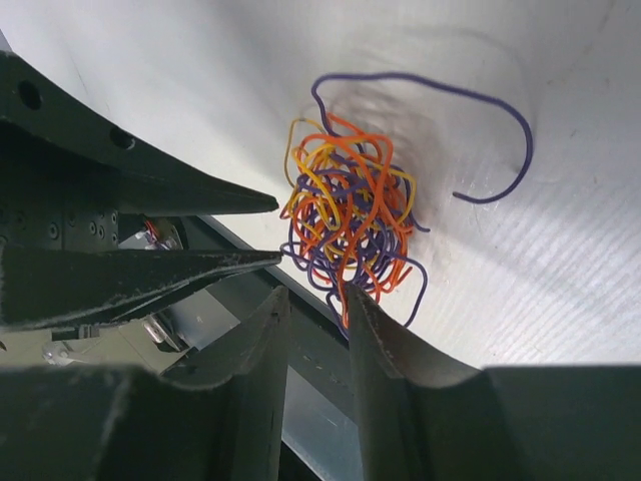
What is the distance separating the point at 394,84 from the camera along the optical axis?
0.15m

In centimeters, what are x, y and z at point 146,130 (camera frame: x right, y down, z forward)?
(-15.2, -10.3, 34.1)

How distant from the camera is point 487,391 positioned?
0.106 feet

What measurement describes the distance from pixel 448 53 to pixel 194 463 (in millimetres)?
137

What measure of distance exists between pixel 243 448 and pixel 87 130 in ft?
0.38

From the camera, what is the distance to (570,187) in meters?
0.13

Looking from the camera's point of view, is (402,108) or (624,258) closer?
(624,258)

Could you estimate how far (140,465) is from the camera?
3.5cm

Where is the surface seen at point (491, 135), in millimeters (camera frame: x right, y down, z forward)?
(61, -39, 136)

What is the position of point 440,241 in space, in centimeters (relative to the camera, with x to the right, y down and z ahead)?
(5.8, -0.3, 18.4)

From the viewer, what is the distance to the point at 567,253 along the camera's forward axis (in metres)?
0.14

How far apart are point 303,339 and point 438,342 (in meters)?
0.15

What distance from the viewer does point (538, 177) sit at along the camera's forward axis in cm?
13.3

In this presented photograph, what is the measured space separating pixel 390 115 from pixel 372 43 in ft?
0.09

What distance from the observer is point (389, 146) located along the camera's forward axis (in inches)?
6.34

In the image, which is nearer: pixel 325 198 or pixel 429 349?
pixel 429 349

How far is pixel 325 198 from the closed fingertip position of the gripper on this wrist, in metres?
0.04

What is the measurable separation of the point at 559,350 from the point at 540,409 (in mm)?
172

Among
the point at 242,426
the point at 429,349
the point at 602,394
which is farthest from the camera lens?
the point at 429,349

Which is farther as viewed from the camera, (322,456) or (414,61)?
(322,456)

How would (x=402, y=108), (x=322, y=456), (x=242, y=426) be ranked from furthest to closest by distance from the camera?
(x=322, y=456) > (x=402, y=108) > (x=242, y=426)

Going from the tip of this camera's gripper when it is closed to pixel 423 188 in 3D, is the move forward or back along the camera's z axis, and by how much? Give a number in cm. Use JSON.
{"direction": "forward", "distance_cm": 2.2}

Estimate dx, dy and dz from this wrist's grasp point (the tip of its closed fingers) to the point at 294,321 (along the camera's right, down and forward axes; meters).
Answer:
(-0.020, 0.050, 0.204)

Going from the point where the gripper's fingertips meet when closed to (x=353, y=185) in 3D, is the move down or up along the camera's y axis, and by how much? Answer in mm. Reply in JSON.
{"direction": "up", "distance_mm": 42}

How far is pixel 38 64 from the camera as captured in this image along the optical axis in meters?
0.44

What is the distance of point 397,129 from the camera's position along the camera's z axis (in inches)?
6.41
